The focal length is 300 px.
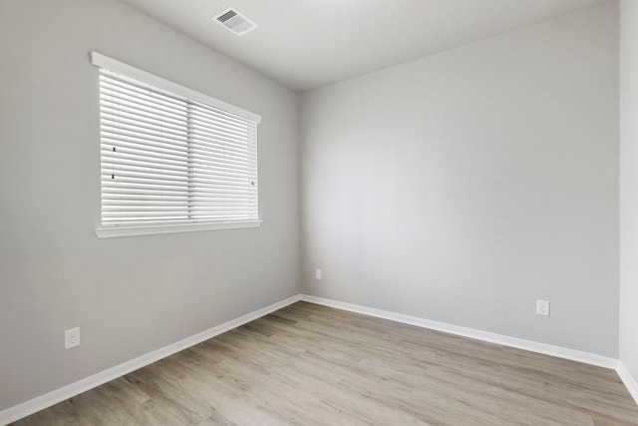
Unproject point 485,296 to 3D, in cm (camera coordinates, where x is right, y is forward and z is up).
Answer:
(151, 270, -76)

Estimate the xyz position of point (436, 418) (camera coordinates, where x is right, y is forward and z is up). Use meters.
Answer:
(0.67, 1.70, -1.17)

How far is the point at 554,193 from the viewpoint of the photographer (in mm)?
2395

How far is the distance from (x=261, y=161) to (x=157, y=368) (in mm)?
2166

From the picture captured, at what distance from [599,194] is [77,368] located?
12.7 ft

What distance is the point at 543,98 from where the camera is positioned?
2.43 meters

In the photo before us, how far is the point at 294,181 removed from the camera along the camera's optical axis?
387cm

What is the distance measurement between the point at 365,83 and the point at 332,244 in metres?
1.91

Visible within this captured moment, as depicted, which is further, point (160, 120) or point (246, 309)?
point (246, 309)

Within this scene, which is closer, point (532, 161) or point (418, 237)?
point (532, 161)

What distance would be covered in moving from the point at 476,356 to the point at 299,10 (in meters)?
3.04

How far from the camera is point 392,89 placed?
10.5 ft

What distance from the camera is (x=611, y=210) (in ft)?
7.25

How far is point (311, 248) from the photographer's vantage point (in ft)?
12.7

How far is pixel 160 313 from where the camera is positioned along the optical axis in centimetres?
242

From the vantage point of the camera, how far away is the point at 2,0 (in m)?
1.68

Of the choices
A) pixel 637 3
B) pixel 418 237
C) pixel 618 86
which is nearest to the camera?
pixel 637 3

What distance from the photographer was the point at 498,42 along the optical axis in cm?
261

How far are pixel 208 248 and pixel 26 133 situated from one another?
1.49 m

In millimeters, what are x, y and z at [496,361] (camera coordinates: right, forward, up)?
(1379, 2314, -1151)

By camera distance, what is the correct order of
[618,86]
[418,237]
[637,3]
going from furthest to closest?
[418,237] → [618,86] → [637,3]

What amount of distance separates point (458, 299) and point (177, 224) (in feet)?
8.66
